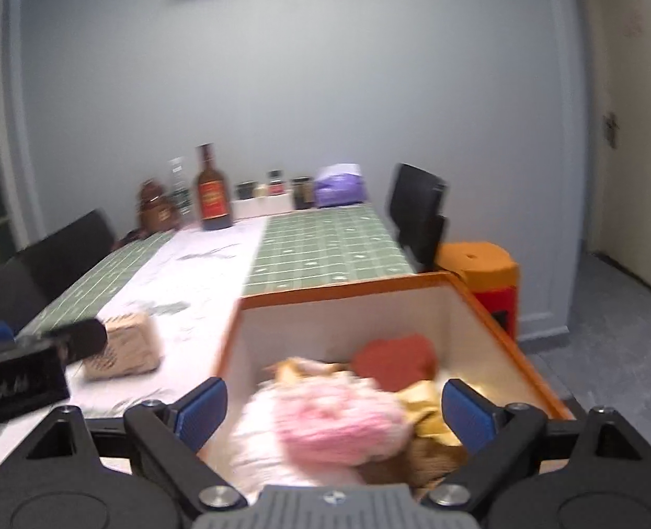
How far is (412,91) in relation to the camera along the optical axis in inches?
45.83

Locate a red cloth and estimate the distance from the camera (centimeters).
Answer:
(395, 361), 33.6 centimeters

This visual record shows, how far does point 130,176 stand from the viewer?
1.208 metres

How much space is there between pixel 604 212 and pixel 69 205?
317.2cm

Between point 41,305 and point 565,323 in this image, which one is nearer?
point 41,305

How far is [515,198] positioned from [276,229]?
2.869 feet

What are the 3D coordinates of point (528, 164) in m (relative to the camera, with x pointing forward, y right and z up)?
(1.257, 0.731, 0.371)

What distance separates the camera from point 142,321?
0.452 meters

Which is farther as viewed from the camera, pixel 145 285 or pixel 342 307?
pixel 145 285

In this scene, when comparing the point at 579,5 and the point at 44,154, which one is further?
the point at 579,5

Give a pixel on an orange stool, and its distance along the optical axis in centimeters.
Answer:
(483, 273), 103.6 centimeters

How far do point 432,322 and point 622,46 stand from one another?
8.826 feet

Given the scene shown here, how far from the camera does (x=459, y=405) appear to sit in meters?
0.112

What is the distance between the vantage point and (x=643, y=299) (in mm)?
1736

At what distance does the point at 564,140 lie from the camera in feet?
4.011

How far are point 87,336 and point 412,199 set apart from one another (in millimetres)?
836

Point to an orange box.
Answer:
(498,312)

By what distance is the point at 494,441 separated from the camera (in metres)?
0.070

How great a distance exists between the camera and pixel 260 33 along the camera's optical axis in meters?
1.077

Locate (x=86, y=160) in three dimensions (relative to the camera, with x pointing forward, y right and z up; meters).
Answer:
(1.176, -0.851, 0.381)
